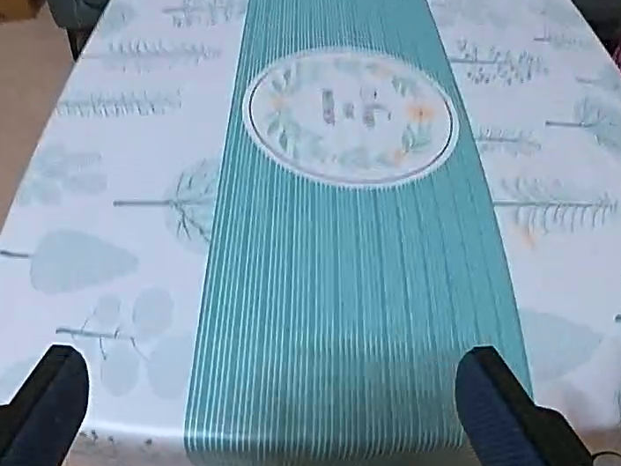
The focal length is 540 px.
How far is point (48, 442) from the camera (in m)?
0.09
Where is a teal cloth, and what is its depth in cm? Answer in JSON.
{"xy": [343, 308], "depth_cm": 37.1}
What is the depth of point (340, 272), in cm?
39.0
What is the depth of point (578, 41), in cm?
60.0
